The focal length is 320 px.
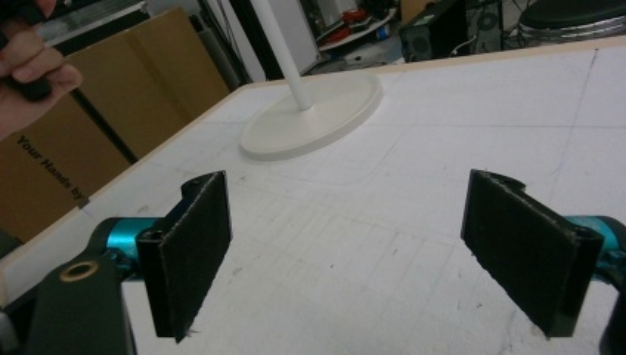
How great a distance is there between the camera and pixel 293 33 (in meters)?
2.485

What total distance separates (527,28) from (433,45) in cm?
66.5

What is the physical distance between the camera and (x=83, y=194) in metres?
1.769

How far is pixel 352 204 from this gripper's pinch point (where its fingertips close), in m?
0.157

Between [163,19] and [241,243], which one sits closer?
[241,243]

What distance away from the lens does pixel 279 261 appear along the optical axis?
25.0 cm

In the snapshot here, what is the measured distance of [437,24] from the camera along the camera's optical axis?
1.506m

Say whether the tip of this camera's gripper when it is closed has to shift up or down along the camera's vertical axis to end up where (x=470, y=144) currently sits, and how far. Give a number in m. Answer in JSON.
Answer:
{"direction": "up", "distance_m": 0.034}

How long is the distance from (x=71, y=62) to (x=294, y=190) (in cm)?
188.3

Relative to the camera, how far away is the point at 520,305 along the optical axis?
7.7 centimetres

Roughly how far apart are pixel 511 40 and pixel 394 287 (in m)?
1.773

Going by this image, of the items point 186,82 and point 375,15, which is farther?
point 375,15

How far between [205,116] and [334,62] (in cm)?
225.6

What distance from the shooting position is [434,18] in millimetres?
1495

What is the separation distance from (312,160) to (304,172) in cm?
2.0

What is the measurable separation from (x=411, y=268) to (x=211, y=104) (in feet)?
6.994

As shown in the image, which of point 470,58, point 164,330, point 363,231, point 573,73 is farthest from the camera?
point 470,58

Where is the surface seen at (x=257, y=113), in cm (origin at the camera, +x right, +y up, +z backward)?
(-8.8, 10.1, -51.1)

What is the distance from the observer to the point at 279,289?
0.228 metres

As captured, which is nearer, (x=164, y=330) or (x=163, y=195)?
(x=164, y=330)

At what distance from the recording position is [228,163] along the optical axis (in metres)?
0.435

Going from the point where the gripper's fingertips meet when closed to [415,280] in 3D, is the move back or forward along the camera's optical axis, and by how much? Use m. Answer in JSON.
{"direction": "forward", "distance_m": 0.079}

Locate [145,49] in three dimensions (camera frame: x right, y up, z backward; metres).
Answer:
(-0.952, 0.724, -1.814)

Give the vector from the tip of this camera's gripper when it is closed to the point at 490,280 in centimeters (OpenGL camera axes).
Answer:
(8.8, -5.0, -6.1)

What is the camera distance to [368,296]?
195 mm

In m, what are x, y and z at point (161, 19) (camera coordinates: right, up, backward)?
(-0.870, 0.904, -1.836)

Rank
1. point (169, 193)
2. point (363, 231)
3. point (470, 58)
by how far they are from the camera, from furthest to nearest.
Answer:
1. point (169, 193)
2. point (470, 58)
3. point (363, 231)
